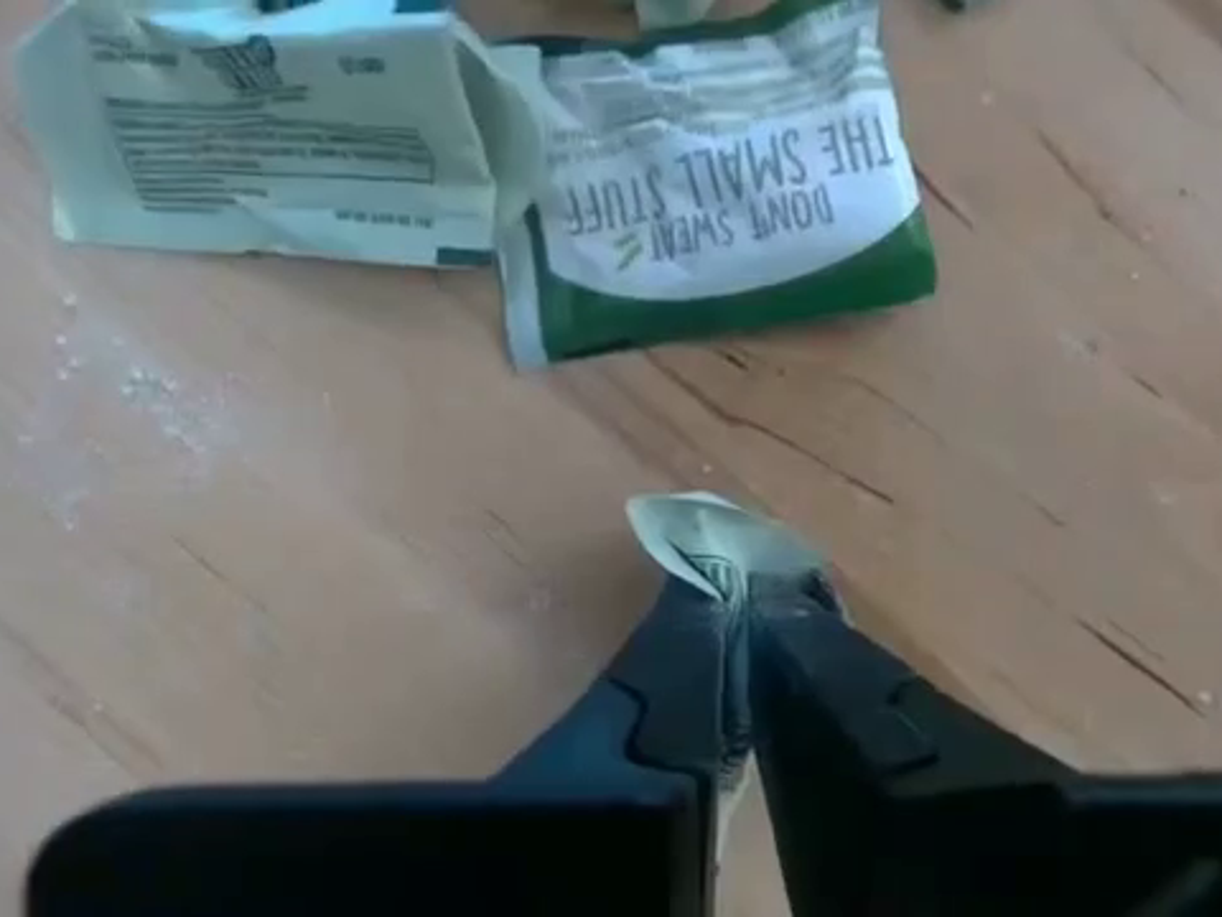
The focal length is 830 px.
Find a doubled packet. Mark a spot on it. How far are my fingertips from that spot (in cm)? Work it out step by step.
Where the fingertips would meet: pixel (741, 603), depth ≈ 10.9 cm
Doubled packet: pixel (726, 217), depth ≈ 8.7 cm
Forward = object depth − fingertip depth = 8.7 − 10.9 = -2.2 cm
Right of the fingertips ≈ -0.4 cm
Down from the fingertips ≈ -4.4 cm
Total distance = √(forward² + right² + down²) = √((-2.2)² + (-0.4)² + (-4.4)²) = 4.9 cm
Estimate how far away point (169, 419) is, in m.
0.096
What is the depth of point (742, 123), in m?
0.084
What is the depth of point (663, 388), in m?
0.092
